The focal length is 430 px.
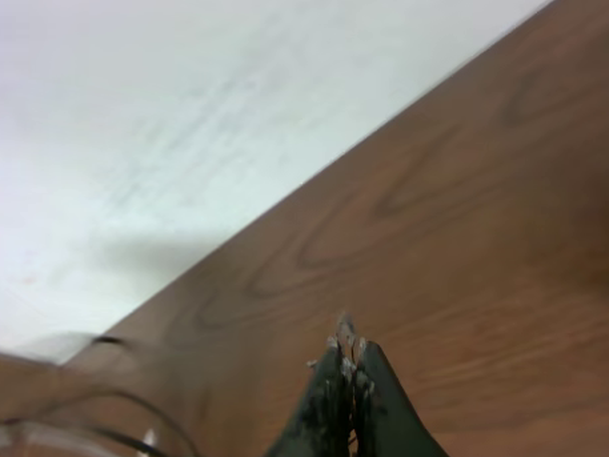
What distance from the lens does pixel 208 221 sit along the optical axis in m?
0.58

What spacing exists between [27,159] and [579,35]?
0.55m

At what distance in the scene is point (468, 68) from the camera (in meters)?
0.38

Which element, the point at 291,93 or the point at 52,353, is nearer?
the point at 291,93

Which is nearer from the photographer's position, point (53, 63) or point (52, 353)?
point (53, 63)

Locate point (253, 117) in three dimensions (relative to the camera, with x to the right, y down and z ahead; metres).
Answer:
(-0.050, -0.111, 0.442)

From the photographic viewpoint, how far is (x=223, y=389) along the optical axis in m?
0.47

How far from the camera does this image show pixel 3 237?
0.63 meters

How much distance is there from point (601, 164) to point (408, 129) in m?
0.19

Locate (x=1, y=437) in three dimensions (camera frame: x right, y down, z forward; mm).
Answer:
(-589, 410, 893)

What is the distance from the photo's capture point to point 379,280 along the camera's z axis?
14.04 inches

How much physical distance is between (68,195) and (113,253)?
126 millimetres

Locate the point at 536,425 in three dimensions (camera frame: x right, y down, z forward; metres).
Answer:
(0.124, 0.106, 0.220)

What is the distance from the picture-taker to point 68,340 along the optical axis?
2.989ft

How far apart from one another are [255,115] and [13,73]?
0.22 metres

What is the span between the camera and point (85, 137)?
1.556ft

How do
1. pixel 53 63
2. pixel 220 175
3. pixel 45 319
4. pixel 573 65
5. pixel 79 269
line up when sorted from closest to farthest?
1. pixel 573 65
2. pixel 53 63
3. pixel 220 175
4. pixel 79 269
5. pixel 45 319

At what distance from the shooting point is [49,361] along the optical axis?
1000 millimetres

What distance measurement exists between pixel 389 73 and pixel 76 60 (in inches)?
11.08

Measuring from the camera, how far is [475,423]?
24.7 centimetres

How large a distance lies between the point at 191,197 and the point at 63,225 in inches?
7.60

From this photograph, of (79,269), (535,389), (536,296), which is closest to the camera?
(535,389)

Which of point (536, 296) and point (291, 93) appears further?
point (291, 93)
